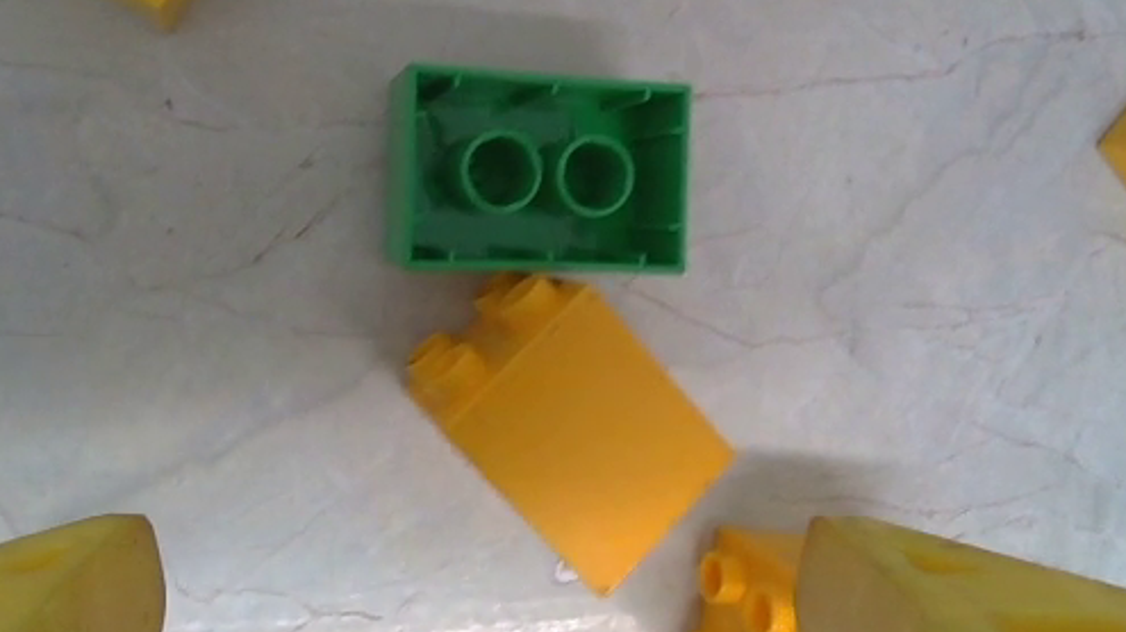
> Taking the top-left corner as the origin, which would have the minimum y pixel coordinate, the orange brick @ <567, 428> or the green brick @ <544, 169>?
The green brick.
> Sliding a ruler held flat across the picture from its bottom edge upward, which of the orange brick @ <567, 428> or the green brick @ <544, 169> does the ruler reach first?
The orange brick.
